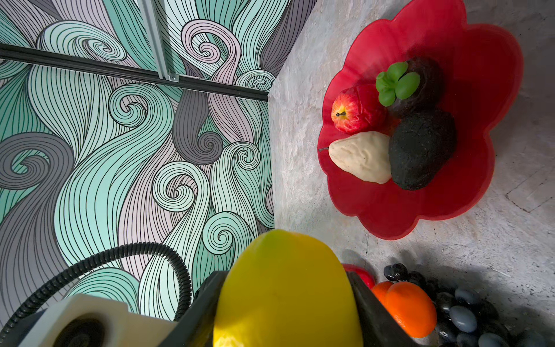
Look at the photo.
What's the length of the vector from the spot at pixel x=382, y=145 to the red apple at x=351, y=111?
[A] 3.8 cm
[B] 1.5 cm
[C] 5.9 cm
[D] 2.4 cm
[C]
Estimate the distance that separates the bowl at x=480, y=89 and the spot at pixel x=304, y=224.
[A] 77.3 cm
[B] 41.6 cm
[B]
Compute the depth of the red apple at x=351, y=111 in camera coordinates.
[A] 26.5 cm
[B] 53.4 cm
[A]
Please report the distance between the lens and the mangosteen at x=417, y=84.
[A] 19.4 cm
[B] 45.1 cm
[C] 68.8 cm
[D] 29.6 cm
[A]
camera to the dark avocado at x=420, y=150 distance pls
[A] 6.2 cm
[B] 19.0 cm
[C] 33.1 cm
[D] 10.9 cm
[B]
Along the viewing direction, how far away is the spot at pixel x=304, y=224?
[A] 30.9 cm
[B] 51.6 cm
[B]
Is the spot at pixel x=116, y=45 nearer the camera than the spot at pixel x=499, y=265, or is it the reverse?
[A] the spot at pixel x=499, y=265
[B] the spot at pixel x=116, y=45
[A]
